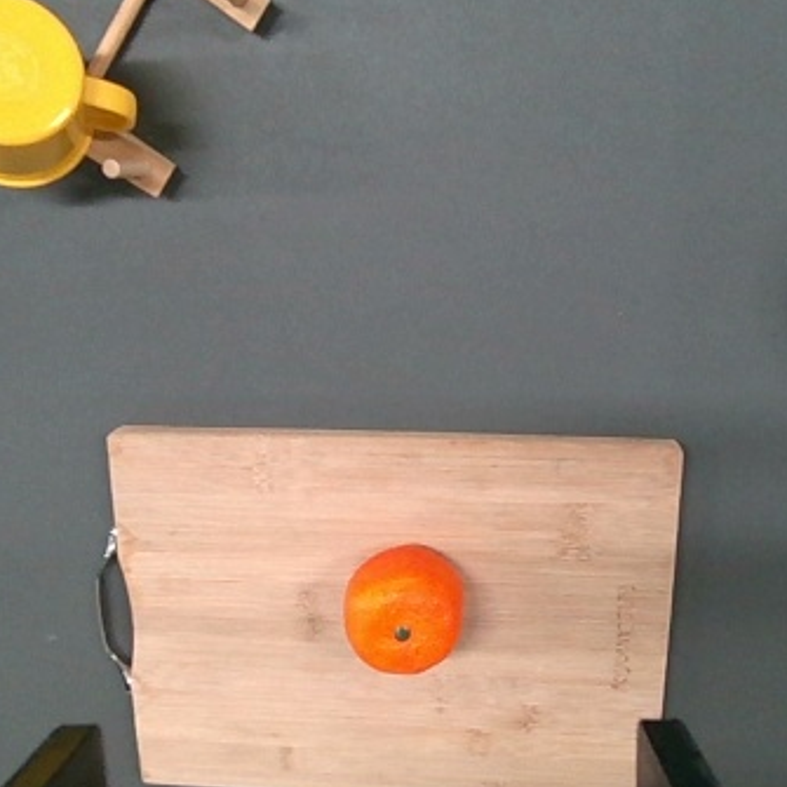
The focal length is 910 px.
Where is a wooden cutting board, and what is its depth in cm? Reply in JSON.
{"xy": [245, 527], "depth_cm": 53.8}
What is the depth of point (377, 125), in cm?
48.7
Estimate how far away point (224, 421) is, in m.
0.536
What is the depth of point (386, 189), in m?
0.495
